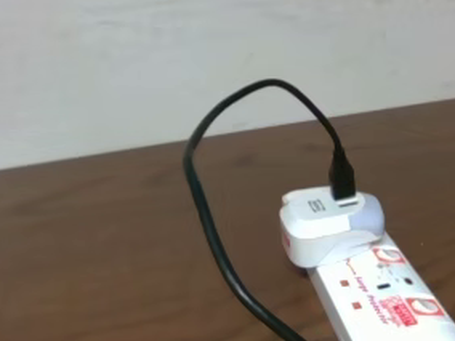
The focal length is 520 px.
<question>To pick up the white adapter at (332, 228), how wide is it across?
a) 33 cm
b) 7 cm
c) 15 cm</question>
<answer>b</answer>
